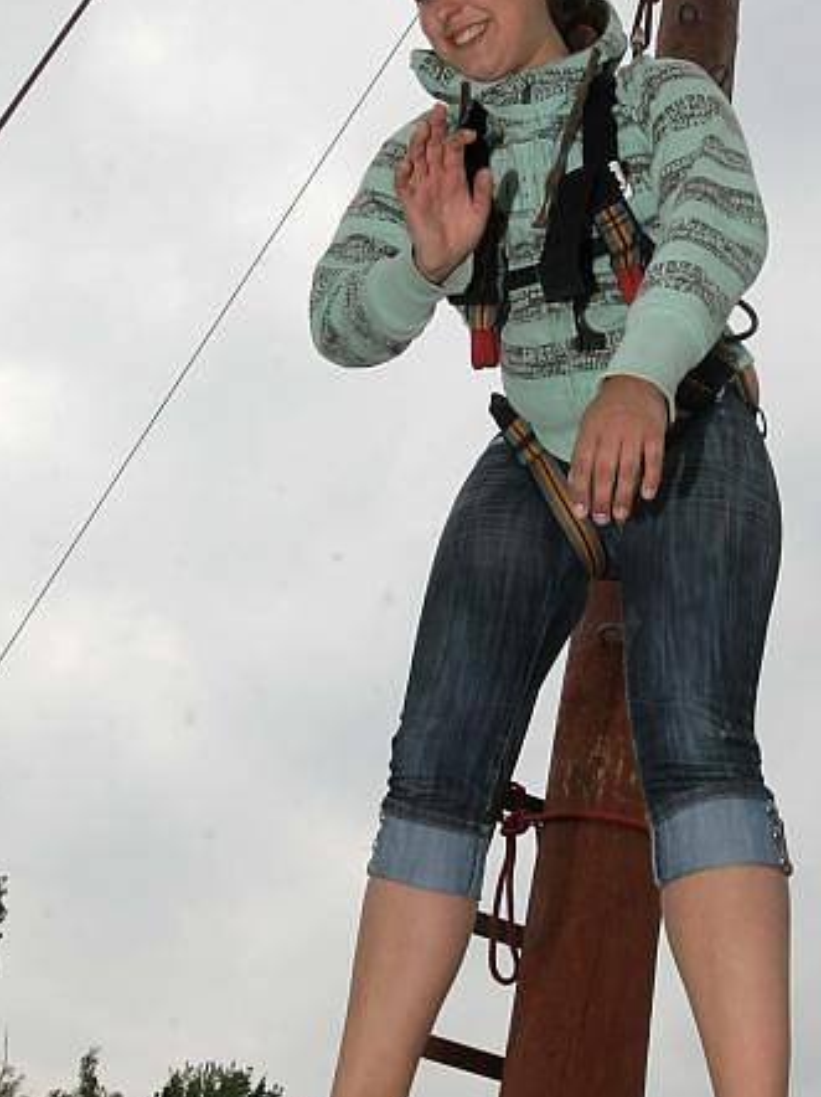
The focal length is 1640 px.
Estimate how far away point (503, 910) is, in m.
2.90
